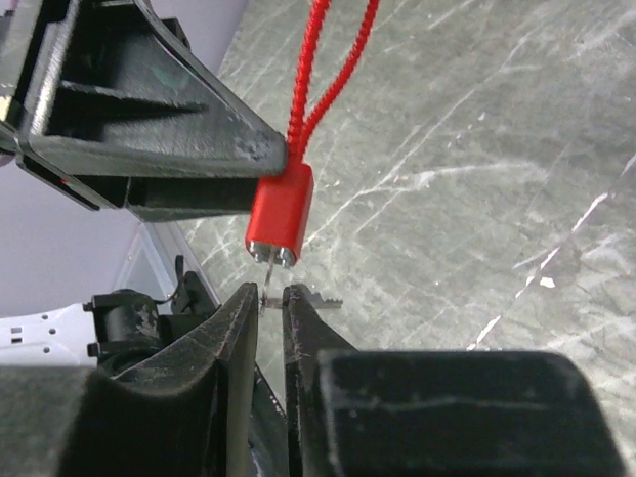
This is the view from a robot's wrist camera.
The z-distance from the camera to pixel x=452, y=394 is 3.3 cm.
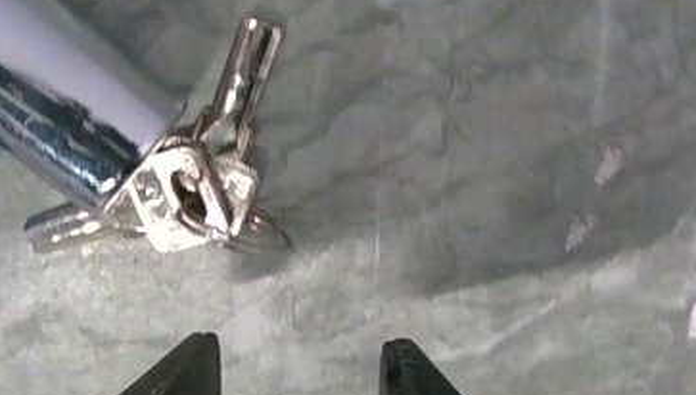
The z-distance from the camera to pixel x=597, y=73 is 14.1 cm.
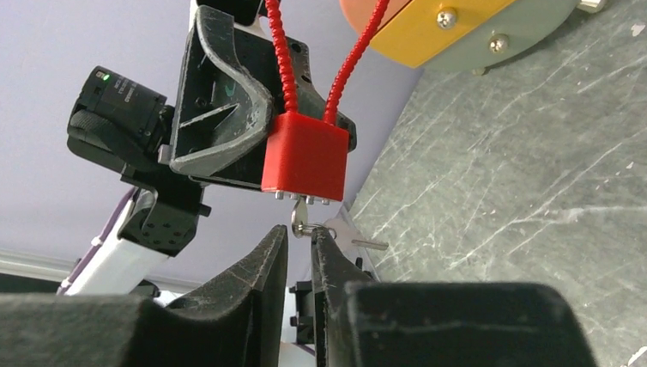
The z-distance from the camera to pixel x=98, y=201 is 68.9 cm.
